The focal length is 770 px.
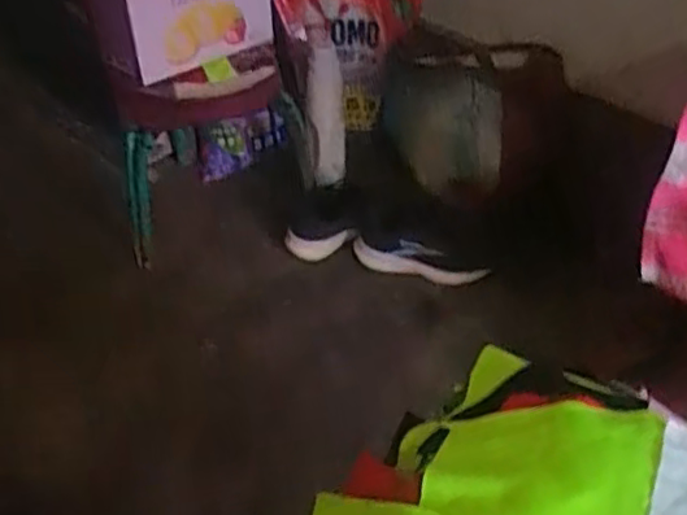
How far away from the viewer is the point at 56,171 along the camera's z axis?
4.566 ft

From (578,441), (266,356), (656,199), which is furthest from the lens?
(266,356)

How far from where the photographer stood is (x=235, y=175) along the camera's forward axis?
4.549 feet

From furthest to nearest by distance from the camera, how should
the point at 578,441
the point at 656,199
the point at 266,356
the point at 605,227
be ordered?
the point at 266,356 → the point at 605,227 → the point at 656,199 → the point at 578,441

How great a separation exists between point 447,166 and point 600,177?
0.892ft

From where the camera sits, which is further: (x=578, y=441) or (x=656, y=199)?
(x=656, y=199)

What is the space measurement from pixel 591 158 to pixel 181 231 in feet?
2.107

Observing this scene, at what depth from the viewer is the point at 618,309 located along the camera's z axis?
3.797 ft

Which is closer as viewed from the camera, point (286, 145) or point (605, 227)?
point (605, 227)

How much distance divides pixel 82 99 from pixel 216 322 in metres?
0.411

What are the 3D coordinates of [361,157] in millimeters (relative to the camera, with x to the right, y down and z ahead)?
(34, -171, 1359)

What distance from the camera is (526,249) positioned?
1219 mm

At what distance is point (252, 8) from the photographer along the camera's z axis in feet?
3.641

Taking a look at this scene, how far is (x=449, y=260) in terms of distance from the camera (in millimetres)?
1260

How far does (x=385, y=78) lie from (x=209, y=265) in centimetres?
43.5

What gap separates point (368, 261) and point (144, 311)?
38.2 centimetres

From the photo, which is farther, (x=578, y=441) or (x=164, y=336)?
(x=164, y=336)

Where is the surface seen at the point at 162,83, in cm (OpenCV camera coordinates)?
(-25.4, -24.5, 114.9)

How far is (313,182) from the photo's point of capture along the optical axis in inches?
51.97

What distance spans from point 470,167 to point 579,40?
48.2cm

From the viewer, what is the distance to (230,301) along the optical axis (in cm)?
127.5

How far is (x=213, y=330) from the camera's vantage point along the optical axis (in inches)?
50.76

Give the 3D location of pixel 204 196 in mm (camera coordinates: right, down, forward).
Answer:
(-220, -95, 1269)
